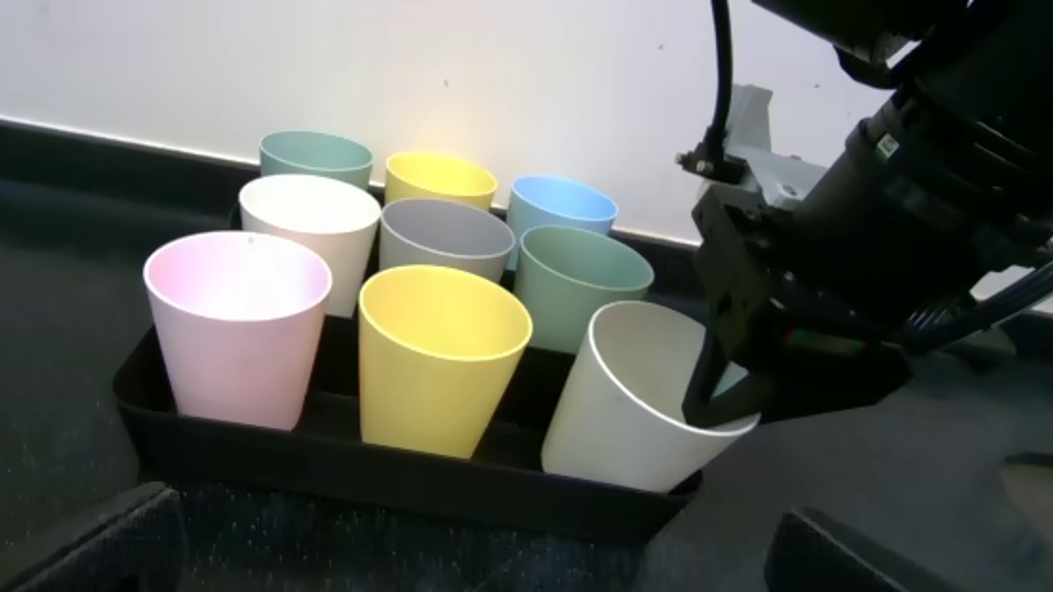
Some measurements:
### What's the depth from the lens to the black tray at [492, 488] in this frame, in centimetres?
27.6 centimetres

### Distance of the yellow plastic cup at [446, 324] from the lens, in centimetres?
31.1 centimetres

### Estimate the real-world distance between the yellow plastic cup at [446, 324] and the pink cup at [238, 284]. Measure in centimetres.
10.3 centimetres

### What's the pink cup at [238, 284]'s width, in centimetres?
6.6 centimetres

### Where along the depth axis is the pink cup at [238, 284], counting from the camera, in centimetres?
29.6 centimetres

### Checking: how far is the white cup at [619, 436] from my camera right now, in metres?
0.254 metres

